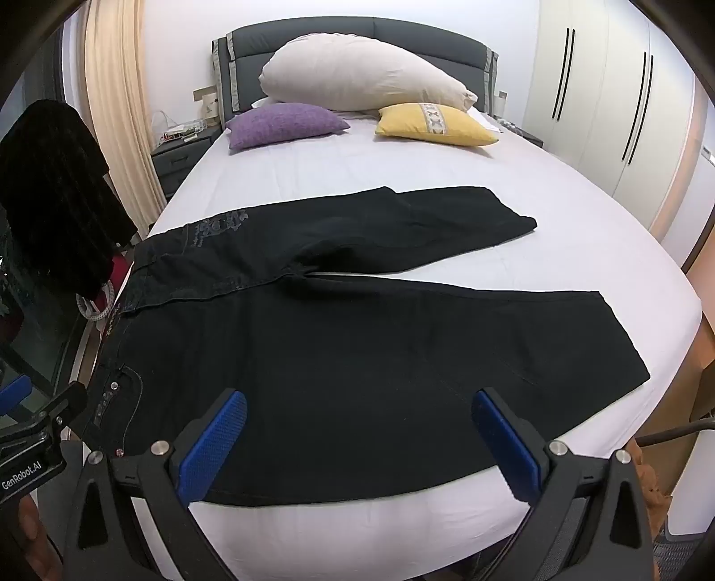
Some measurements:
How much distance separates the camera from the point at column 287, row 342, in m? 0.243 meters.
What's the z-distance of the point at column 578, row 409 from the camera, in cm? 19.7 centimeters.
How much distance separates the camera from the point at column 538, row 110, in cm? 168.6 centimeters.
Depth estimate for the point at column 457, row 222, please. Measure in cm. 39.3 centimeters.
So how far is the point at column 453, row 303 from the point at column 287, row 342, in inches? 6.7 inches.
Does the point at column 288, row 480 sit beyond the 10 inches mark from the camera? No.
